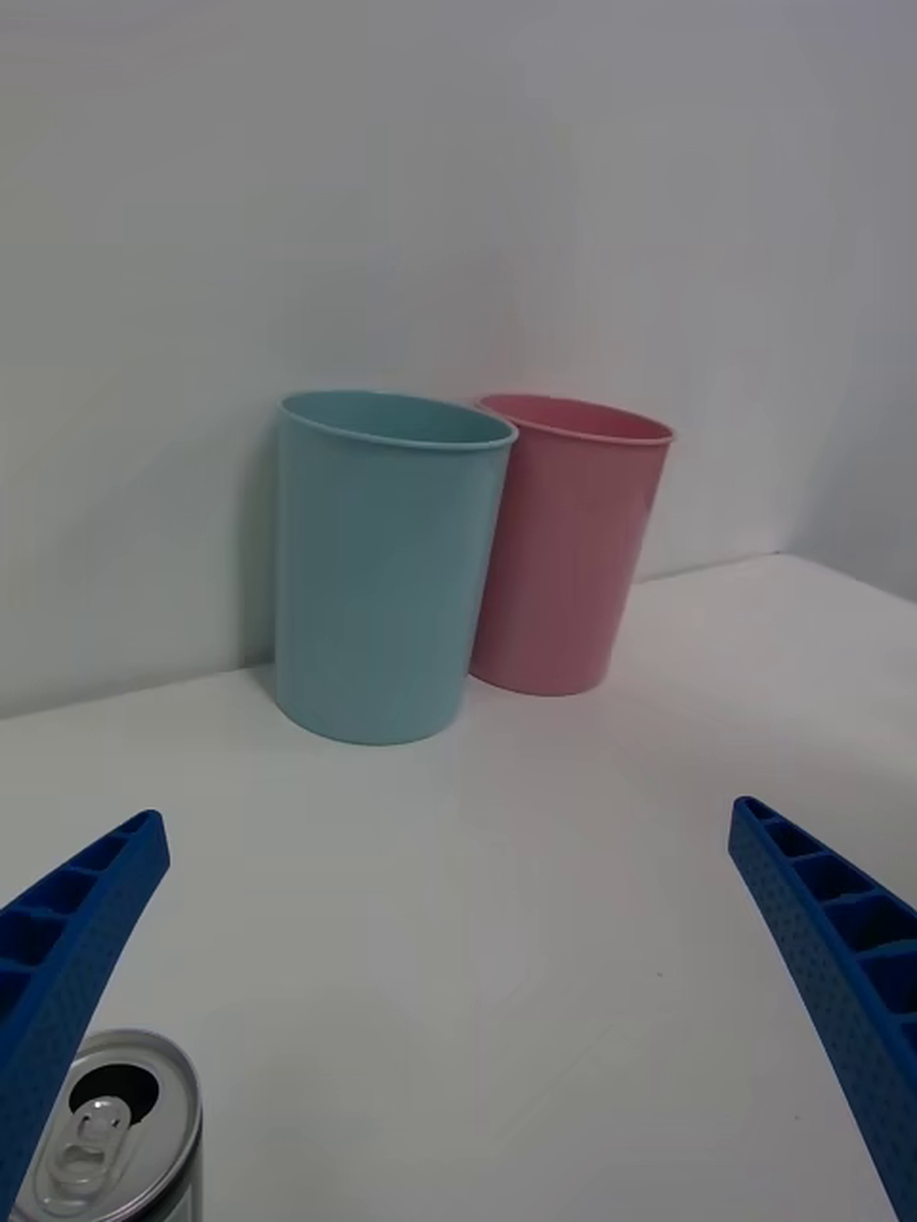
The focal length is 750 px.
The real-world length of the light blue bin seen at (383,537) comes to approximately 10.4 in.
Between the can seen at (128,1127) and the pink bin seen at (577,499), the one closer to the camera is the can.
In reality, the light blue bin seen at (383,537) is 5.5 in wide.
